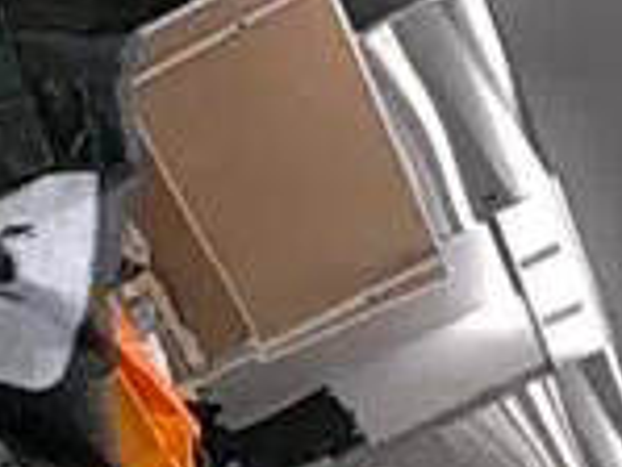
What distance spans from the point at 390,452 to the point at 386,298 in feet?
5.29

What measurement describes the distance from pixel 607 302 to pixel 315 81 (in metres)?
2.45

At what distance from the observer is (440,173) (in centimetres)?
473.9

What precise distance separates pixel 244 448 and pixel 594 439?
6.657 feet

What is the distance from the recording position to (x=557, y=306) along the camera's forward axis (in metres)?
4.95

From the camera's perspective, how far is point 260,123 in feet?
11.80

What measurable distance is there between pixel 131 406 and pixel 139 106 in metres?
2.28

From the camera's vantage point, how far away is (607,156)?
14.726 ft

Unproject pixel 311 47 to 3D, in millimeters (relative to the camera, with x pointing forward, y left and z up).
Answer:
(3566, 14, 709)

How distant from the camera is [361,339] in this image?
18.142 feet

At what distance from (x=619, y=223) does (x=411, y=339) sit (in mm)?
1488

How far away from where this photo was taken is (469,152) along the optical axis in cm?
474.2

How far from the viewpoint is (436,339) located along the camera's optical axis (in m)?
5.61

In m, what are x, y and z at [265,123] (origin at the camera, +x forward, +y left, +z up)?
(3.602, 0.192, 0.430)

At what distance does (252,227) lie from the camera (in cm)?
371.3

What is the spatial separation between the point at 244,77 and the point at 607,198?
2082mm

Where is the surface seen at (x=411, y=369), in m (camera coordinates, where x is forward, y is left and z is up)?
(5.506, -0.578, -0.817)

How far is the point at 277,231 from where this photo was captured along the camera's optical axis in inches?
147.69
